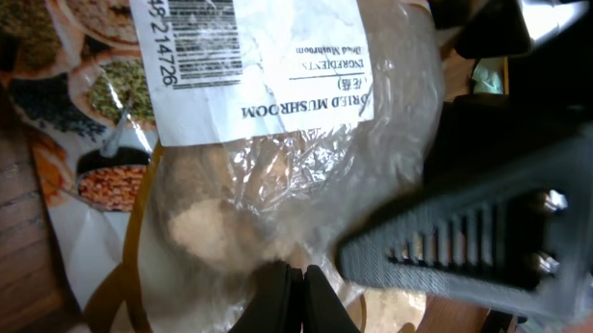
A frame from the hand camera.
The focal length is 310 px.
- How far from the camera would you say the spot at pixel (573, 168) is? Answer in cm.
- 9 centimetres.
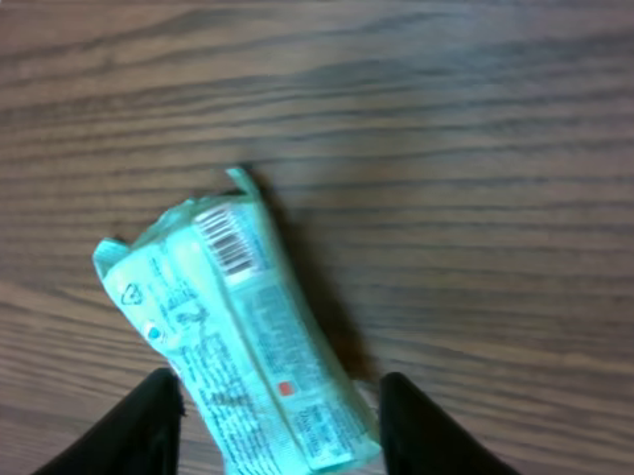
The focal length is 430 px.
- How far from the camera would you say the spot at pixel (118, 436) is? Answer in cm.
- 6 centimetres.
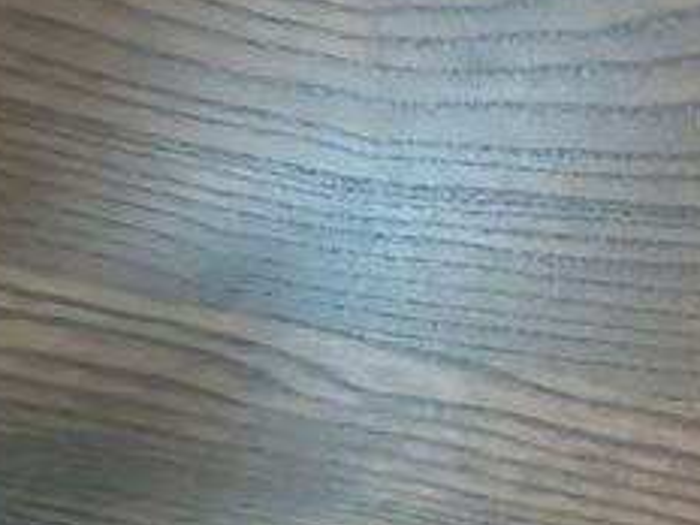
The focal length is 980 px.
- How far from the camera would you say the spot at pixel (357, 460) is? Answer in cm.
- 26 centimetres.
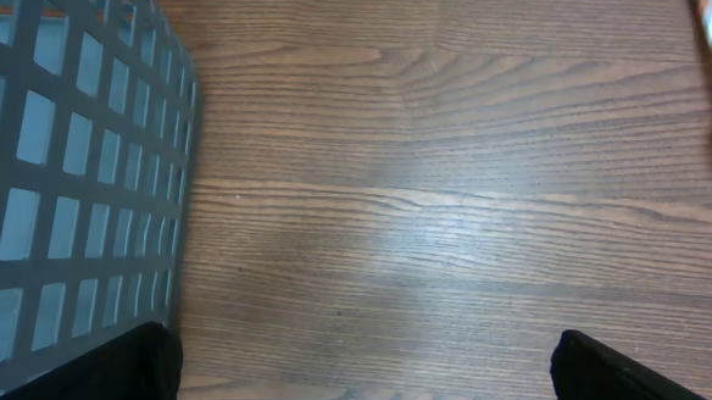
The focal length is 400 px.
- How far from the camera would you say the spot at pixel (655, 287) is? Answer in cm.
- 31 centimetres.
